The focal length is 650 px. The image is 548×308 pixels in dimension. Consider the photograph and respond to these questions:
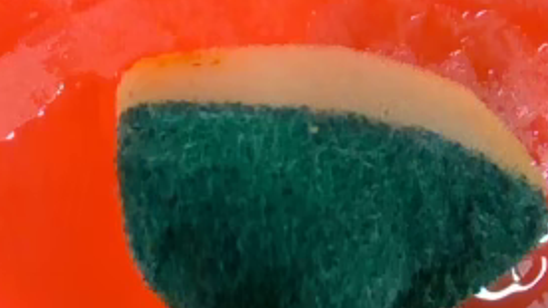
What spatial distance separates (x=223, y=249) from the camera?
74mm

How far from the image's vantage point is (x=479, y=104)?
0.525 ft

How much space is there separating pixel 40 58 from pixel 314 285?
0.085 meters

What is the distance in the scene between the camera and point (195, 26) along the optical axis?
0.139m

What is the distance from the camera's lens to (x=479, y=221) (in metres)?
0.078

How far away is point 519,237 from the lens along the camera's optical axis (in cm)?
8.1

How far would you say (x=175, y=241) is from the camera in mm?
75

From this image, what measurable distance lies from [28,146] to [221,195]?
0.074 metres

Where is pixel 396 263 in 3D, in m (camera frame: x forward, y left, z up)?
(0.077, -0.015, -0.013)

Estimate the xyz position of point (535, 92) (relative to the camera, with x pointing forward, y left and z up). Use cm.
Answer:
(16.4, -6.7, 1.6)

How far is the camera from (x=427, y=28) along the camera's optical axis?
0.154 m

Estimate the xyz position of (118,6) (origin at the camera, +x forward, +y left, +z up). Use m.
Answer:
(0.135, 0.033, 0.031)

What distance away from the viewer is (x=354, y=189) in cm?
7.5

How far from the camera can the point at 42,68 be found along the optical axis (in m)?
0.132

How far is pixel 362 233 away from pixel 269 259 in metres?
0.011

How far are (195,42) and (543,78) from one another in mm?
90

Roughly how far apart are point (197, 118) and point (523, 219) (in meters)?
0.042
